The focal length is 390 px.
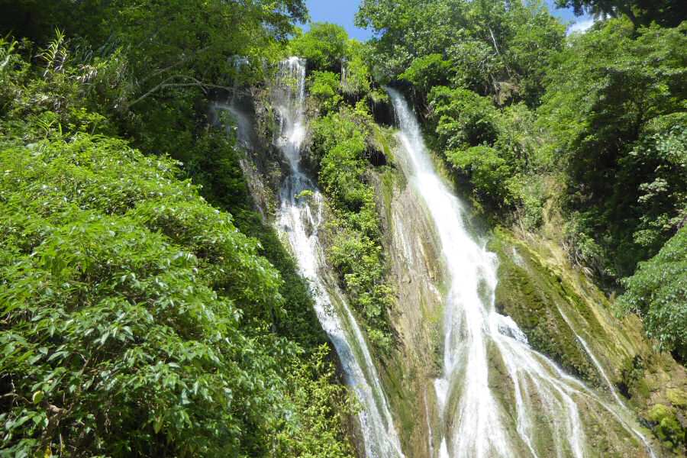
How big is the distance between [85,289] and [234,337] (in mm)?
1346

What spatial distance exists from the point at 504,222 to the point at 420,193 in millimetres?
3099

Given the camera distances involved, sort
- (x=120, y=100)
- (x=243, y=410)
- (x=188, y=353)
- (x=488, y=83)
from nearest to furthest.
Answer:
(x=188, y=353) < (x=243, y=410) < (x=120, y=100) < (x=488, y=83)

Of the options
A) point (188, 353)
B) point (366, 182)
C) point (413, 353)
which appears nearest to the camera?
point (188, 353)

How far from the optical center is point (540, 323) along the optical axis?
9766 mm

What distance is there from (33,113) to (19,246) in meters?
3.60

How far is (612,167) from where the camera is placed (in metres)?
12.3

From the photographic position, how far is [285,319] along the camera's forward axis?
7.11 meters

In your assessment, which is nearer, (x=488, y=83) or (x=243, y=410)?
(x=243, y=410)

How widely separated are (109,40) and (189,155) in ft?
8.46

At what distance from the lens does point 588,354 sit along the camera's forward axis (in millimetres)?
9469

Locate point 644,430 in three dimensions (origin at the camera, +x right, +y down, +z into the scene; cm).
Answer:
(617, 414, 808)

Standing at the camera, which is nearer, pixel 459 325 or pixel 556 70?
pixel 459 325

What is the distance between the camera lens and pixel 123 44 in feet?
25.4

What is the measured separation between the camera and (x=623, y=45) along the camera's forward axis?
37.0 feet

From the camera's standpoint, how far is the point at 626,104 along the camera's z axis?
11.2 metres

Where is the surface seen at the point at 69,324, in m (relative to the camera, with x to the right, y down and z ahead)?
(-1.84, 0.64, 2.65)

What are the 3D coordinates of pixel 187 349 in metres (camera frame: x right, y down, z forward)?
(-1.13, 0.87, 2.86)

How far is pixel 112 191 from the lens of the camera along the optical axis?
424cm

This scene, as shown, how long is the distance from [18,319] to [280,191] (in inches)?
356

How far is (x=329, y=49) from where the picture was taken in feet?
60.7

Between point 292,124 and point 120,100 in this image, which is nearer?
point 120,100

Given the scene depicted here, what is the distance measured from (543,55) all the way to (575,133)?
8.56 metres
